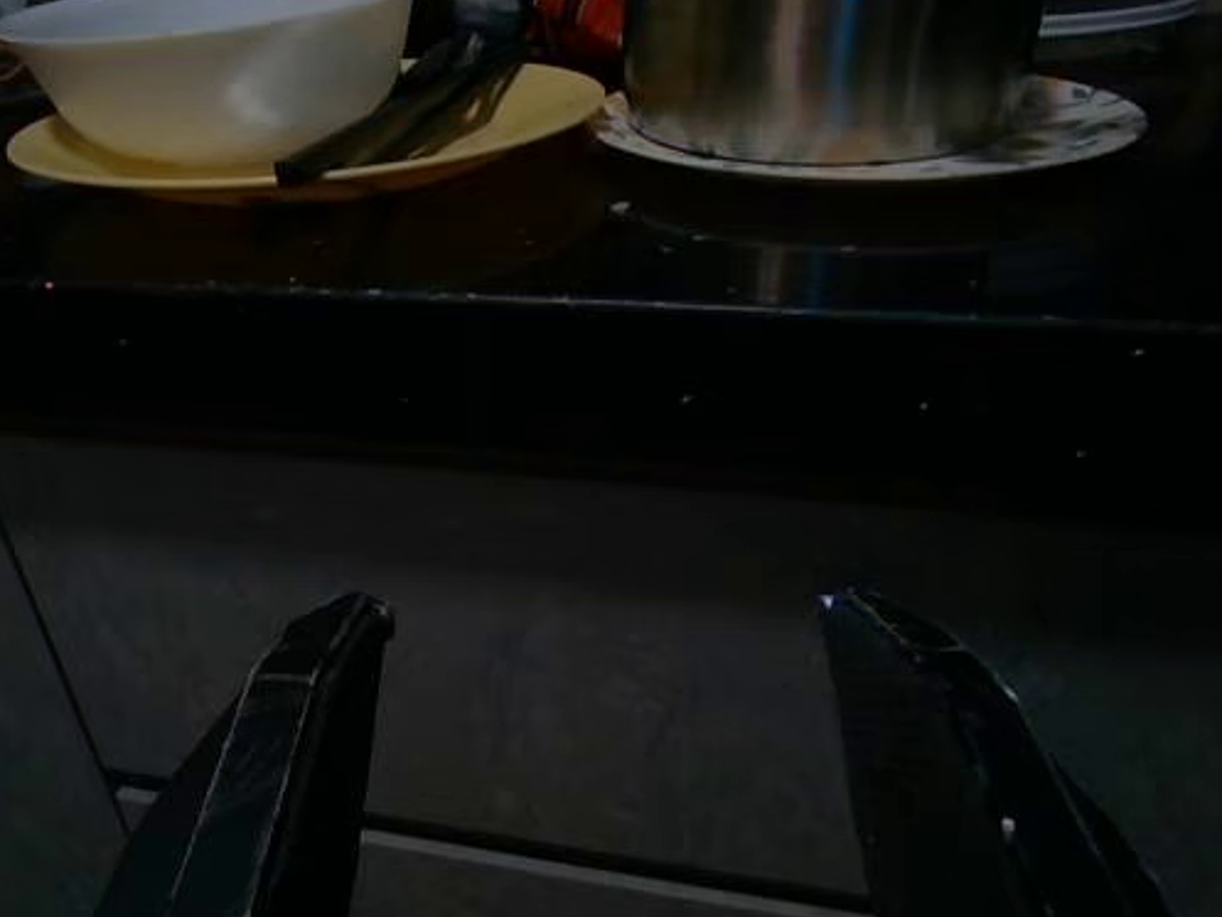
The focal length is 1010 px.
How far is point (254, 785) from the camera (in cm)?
7.5
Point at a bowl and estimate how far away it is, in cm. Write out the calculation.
Pixel: (227, 67)
Opposite edges: (44, 89), (401, 49)
Apparent span = sqrt((401 - 44)^2 + (89 - 49)^2) = 359 px
Physical span: about 12.4 cm
Distance from the camera = focal length * physical span / apparent span = 1010 * 12.4 / 359 = 34.9 cm
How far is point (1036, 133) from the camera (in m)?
0.338
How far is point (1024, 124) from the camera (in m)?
0.353
